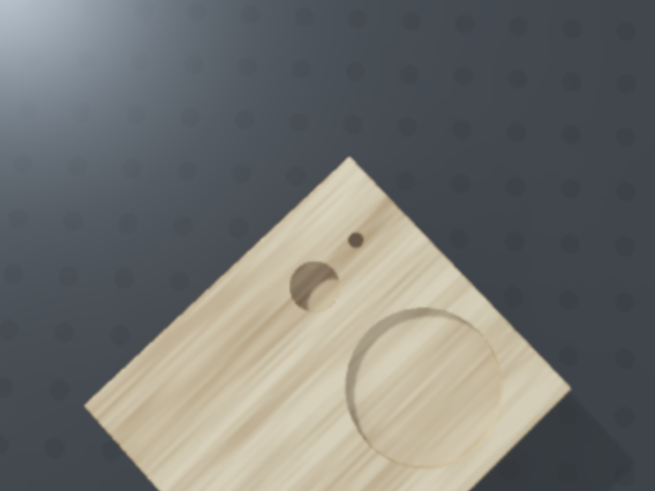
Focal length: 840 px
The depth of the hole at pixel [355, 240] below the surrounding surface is 6 mm.
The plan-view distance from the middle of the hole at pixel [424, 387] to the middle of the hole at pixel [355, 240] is 50 mm.
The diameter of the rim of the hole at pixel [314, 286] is 16 mm.
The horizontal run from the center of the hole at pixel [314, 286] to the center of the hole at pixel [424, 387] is 46 mm.
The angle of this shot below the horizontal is 88 deg.
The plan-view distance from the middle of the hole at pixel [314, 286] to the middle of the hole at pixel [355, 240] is 19 mm.
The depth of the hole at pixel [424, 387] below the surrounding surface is 5 mm.
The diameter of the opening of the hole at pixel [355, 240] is 5 mm.
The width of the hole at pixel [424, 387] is 49 mm.
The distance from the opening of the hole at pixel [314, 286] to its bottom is 9 mm.
